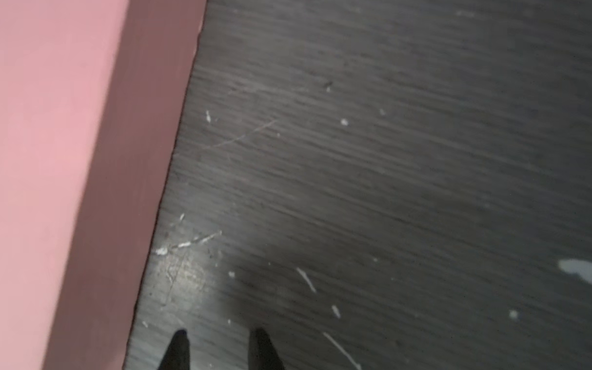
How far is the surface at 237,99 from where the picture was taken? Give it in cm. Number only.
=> 10.8
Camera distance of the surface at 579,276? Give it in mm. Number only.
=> 120
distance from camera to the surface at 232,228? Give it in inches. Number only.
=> 4.5
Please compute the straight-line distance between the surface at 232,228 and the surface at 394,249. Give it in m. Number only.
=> 0.053
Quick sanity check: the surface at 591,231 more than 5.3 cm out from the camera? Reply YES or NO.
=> YES
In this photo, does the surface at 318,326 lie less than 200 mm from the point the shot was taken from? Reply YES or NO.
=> YES
